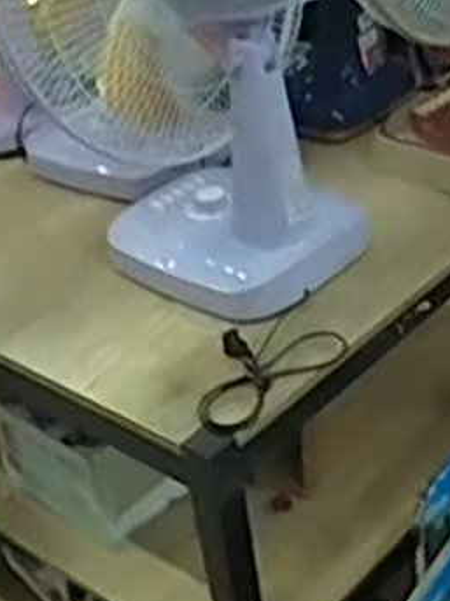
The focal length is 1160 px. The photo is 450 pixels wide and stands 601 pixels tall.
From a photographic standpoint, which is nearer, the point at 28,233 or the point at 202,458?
the point at 202,458

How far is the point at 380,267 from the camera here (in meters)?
1.396

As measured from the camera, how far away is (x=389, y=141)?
5.332 ft

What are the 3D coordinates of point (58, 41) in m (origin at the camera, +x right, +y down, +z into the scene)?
(-0.165, -0.258, 1.154)

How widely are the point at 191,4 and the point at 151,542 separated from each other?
2.376 ft

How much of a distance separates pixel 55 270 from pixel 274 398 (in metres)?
0.476

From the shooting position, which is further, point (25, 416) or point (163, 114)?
point (25, 416)

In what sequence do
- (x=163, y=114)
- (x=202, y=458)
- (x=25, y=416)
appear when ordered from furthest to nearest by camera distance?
(x=25, y=416) → (x=163, y=114) → (x=202, y=458)

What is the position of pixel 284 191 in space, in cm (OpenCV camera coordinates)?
(6.9, -12.5, 132.6)

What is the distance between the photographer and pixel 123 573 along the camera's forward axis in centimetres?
148.1

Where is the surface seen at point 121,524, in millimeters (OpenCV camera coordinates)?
(-132, 288, 1502)

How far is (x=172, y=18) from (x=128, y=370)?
38.0 cm

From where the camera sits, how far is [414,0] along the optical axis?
135.1cm

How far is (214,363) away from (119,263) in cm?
25.4

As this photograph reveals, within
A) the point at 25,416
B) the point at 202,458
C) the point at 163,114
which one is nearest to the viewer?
the point at 202,458

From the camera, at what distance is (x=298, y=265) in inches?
51.94

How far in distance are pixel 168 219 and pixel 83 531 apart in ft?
1.477

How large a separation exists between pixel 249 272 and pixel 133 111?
0.231 metres

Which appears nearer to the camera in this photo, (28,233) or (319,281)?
(319,281)

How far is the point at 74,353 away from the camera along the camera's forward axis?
52.15 inches

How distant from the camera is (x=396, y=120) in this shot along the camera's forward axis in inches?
66.35

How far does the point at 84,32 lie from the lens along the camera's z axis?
1.170 meters

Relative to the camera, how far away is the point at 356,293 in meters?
1.341
